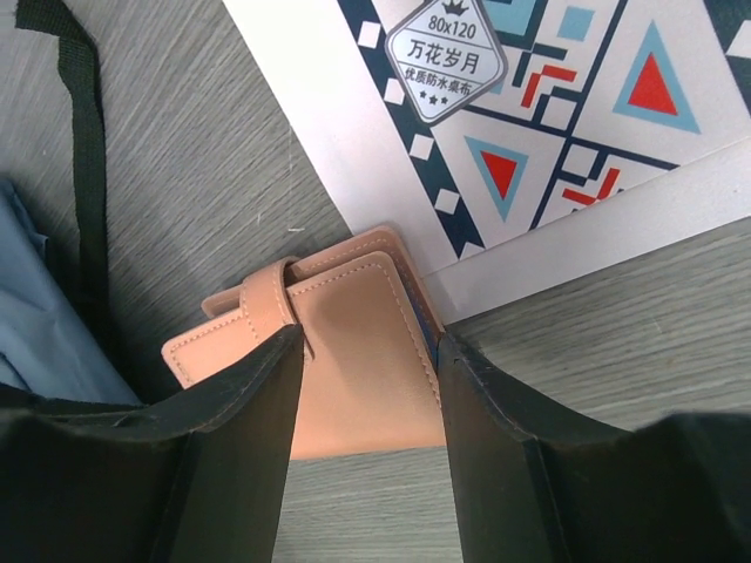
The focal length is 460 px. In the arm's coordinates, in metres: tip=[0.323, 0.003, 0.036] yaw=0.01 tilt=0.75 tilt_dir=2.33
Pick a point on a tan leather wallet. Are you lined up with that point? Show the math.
Tan leather wallet: pixel (356, 296)
Spot straight below the gripper: (369, 335)
Gap right in the picture ≈ -0.005 m
Gap up in the picture ≈ 0.013 m
Picture right, in the arm's axes = (cos(yaw), sin(yaw)) = (cos(0.01), sin(0.01)) = (1.000, 0.010)
Picture up, in the arm's axes = (-sin(yaw), cos(yaw)) = (-0.010, 1.000)
Move = gap right * picture right + gap up * picture up = -0.005 * (1.000, 0.010) + 0.013 * (-0.010, 1.000) = (-0.005, 0.013) m
Target = tip + move = (0.323, 0.003) + (-0.005, 0.013) = (0.318, 0.016) m
Length of the move = sqrt((-0.005)^2 + 0.013^2) = 0.014 m
Lined up (within 0.02 m)? 0.014 < 0.02, so yes
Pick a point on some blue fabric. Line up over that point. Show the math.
Blue fabric: pixel (51, 357)
Spot straight below the gripper: (369, 335)
Gap right in the picture ≈ -0.177 m
Gap up in the picture ≈ -0.049 m
Picture right, in the arm's axes = (cos(yaw), sin(yaw)) = (cos(0.01), sin(0.01)) = (1.000, 0.010)
Picture up, in the arm's axes = (-sin(yaw), cos(yaw)) = (-0.010, 1.000)
Move = gap right * picture right + gap up * picture up = -0.177 * (1.000, 0.010) + (-0.049) * (-0.010, 1.000) = (-0.177, -0.051) m
Target = tip + move = (0.323, 0.003) + (-0.177, -0.051) = (0.146, -0.048) m
Length of the move = sqrt((-0.177)^2 + (-0.051)^2) = 0.184 m
Lined up to begin with (within 0.02 m)? 0.184 >= 0.02, so no
